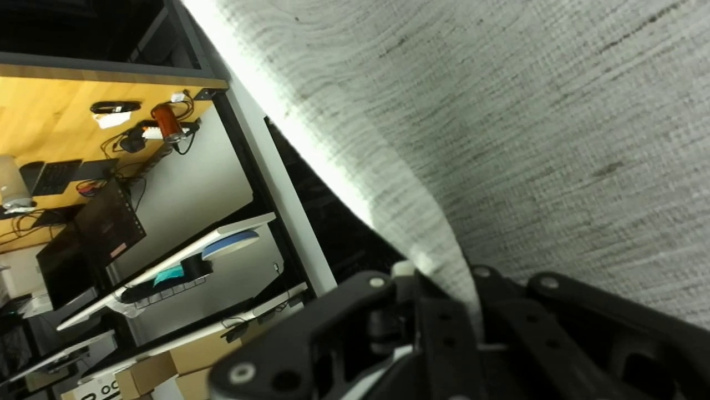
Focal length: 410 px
[request] Is the spot at x=70, y=231 set back farther from the camera than the wooden desk at pixel x=55, y=105?
[reply] yes
[request] Is the spot at x=157, y=307 set back farther from the camera than the spot at x=116, y=151?
[reply] yes
[request] Is the spot at x=101, y=103 set back farther from the camera than the spot at x=265, y=182?
[reply] no
[request] Is the spot at x=131, y=152 set back farther from the camera than the spot at x=36, y=153?
[reply] yes
[request] Between the wooden desk at pixel x=55, y=105 and the spot at x=116, y=151, how far is it? Tell me briefly.
[reply] 0.60 metres
[request] Roughly how far is the spot at x=36, y=153 from the spot at x=265, y=182 in the actual scene? Tell me briefly.
[reply] Around 0.96 metres.
[request] Say how far the spot at x=131, y=152 is from the spot at x=157, y=307. Tell me briefly.
[reply] I'd say 1.53 metres.
